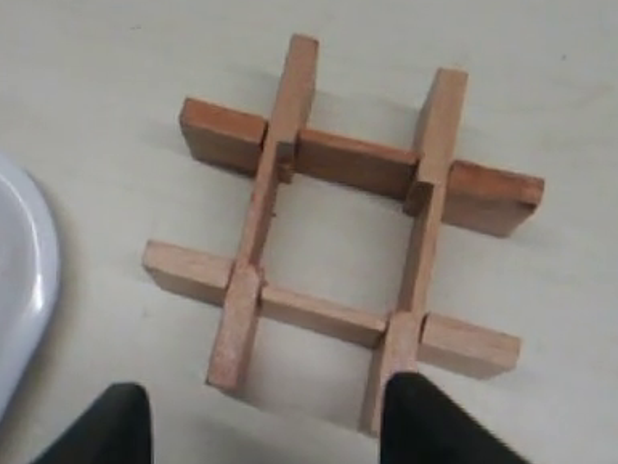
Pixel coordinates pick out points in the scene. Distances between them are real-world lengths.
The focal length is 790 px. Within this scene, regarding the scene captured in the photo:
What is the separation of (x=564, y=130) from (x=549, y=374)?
0.056m

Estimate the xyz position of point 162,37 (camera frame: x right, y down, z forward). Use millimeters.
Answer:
(-36, -48, 194)

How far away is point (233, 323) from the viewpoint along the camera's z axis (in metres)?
0.155

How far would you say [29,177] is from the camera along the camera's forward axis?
6.98 inches

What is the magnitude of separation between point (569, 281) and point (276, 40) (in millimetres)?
88

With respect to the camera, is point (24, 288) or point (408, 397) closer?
point (408, 397)

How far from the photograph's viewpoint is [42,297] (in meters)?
0.169

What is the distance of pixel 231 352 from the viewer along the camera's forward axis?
6.06 inches

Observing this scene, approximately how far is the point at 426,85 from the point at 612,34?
0.045 meters

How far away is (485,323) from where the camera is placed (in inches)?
7.05

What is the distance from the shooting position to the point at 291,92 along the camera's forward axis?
0.540 feet

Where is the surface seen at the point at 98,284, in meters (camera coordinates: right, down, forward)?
(-0.048, 0.012, 0.178)

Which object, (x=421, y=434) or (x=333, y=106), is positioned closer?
(x=421, y=434)

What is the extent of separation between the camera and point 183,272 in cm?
16.4

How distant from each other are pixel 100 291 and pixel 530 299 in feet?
0.317

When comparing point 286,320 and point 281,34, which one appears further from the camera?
point 281,34

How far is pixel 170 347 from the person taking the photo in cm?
17.6

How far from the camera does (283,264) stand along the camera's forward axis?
181 mm

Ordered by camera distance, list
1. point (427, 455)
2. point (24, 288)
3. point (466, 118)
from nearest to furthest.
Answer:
1. point (427, 455)
2. point (24, 288)
3. point (466, 118)

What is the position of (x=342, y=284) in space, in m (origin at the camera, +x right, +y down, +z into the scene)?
(0.008, 0.012, 0.180)

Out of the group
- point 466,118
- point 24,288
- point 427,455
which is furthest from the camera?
point 466,118

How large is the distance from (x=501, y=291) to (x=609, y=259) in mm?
25
